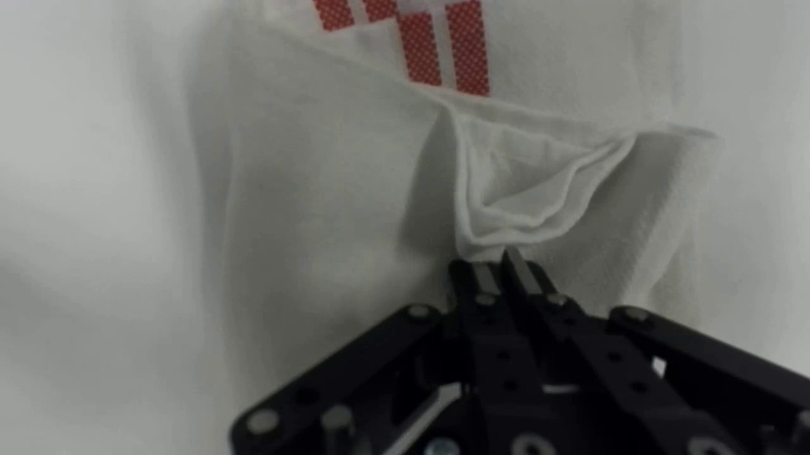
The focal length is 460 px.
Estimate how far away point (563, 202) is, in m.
0.168
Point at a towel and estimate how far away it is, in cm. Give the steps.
Pixel: (409, 169)
Endpoints: (228, 202), (697, 202)
Apparent span = 697 - 228 = 469 px
Physical span ≈ 16.8 cm
Distance = focal length * physical span / apparent span = 460 * 16.8 / 469 = 16.5 cm
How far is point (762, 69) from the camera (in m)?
0.169
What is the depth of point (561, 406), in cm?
9.3
